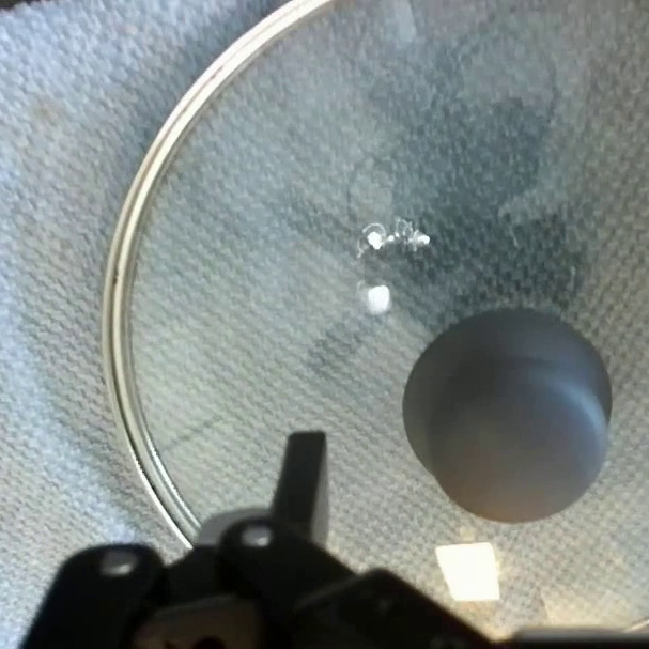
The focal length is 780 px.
Q1. Does the round grey knob at pixel (506, 388) fit in 10 centimeters of space side to side? Return a boolean.
A1. True

Q2. Tell me how far into the scene the round grey knob at pixel (506, 388) sits, measured from the camera. (in cm) Round it. Digits only.
A2. 21

